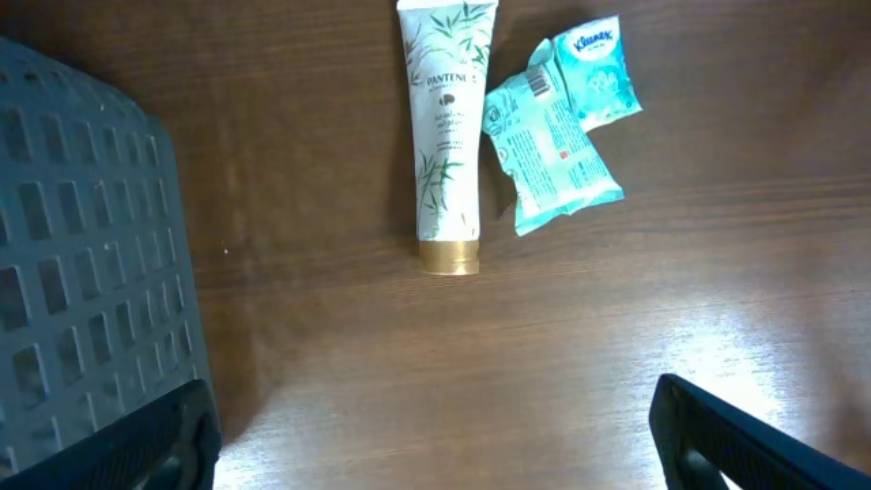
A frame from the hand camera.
Could you work out how the small teal Kleenex pack at (591,60) must move to reach the grey slatted basket at (101,328), in terms of the camera's left/right, up/down and forward/back? Give it in millimetres.
=> Left by 299 mm, down by 181 mm, back by 79 mm
In this photo, with respect to the small teal Kleenex pack at (591,60), does the Pantene tube appear left or right?
=> Left
Toward the Pantene tube at (445,25), how far does the teal wipes pack at (551,162) need to go in each camera direction: left/right, up/down, forward/back? Give it in millimetres.
=> Left by 78 mm, up by 103 mm, forward by 0 mm
